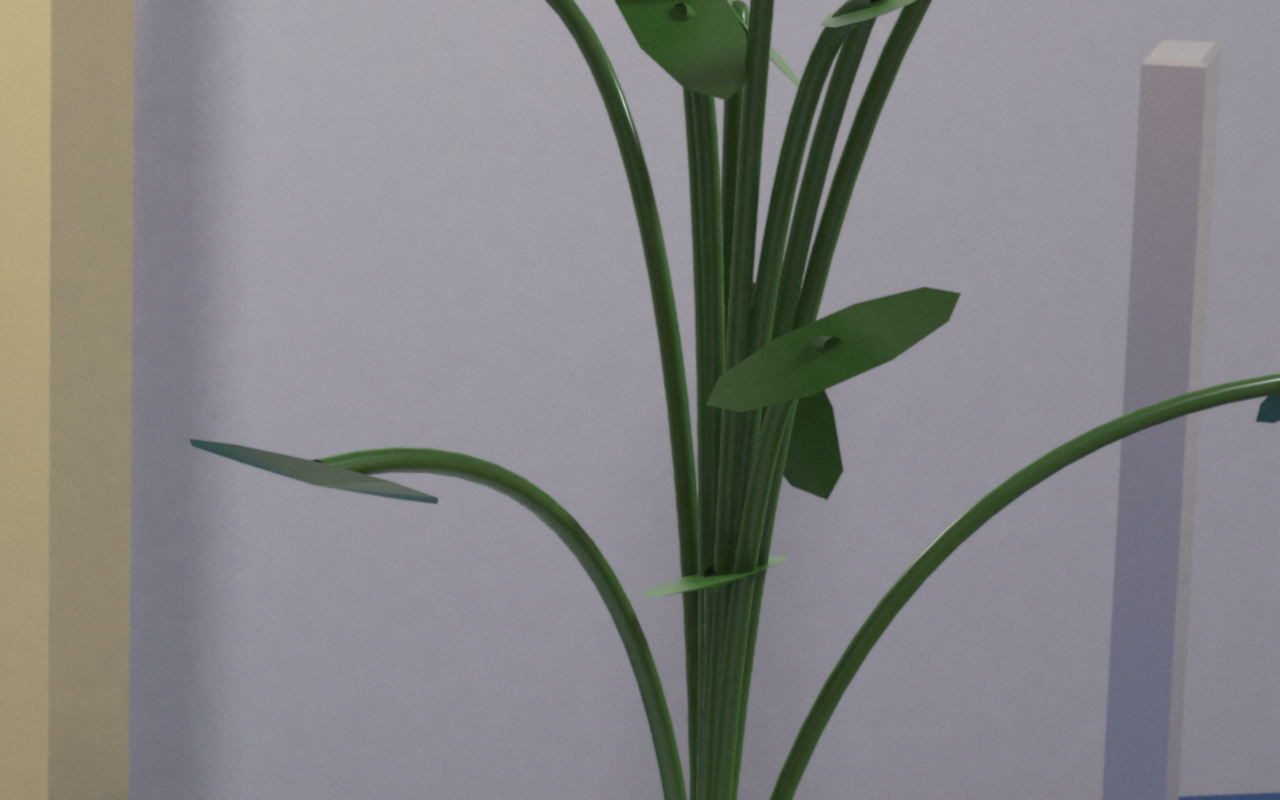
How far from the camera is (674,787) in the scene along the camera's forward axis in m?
0.722

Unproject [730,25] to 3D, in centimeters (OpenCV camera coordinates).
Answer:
(1.5, -6.3, 70.0)

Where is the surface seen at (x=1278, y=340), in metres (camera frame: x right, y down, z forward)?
(0.609, -0.057, 3.971)

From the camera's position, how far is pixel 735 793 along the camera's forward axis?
73.4 cm

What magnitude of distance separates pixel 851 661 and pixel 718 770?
3.4 centimetres

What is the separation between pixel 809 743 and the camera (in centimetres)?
74.3

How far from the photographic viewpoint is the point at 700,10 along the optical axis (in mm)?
702

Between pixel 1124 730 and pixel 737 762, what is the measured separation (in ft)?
7.091

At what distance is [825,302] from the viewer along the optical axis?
3.854 meters

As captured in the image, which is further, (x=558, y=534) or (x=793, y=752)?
(x=793, y=752)

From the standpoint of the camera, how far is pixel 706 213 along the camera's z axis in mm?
711

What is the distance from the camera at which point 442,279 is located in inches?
148.12

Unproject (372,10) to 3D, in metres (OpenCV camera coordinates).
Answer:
(-0.238, -0.346, 3.700)

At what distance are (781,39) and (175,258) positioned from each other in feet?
1.926

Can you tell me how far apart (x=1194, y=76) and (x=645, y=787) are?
1.319 m

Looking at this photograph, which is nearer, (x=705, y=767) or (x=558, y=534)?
(x=558, y=534)

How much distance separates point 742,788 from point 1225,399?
3166 mm

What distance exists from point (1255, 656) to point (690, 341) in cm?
65.8

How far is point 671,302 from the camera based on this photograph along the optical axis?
0.732m

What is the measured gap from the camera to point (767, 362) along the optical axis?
27.07 inches
